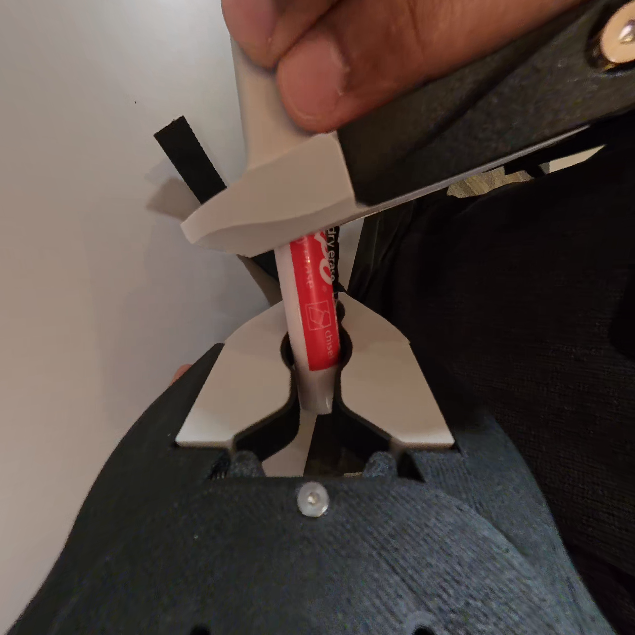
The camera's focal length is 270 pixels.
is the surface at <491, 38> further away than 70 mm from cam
nope
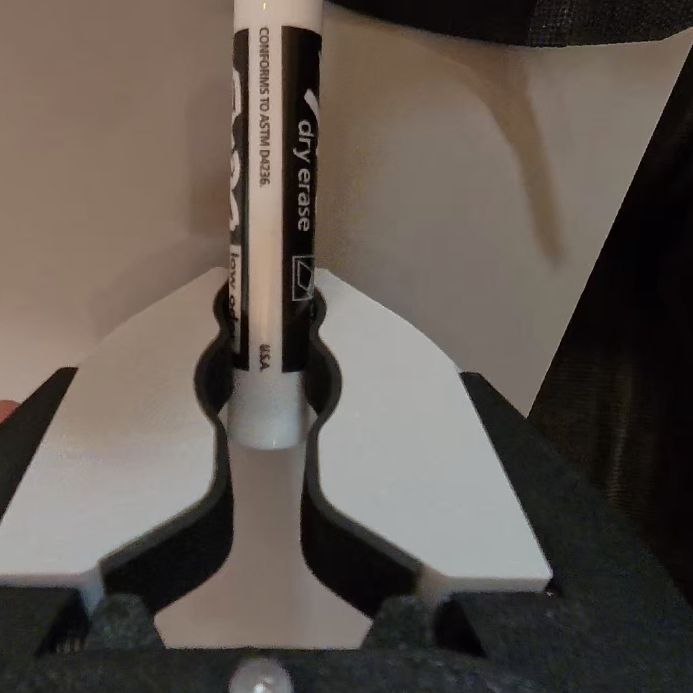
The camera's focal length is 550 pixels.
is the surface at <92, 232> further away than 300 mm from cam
nope
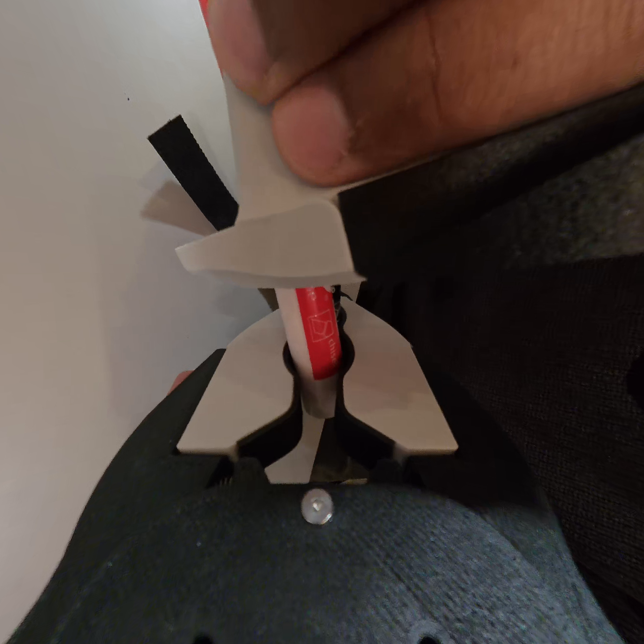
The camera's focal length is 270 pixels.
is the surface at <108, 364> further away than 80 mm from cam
yep
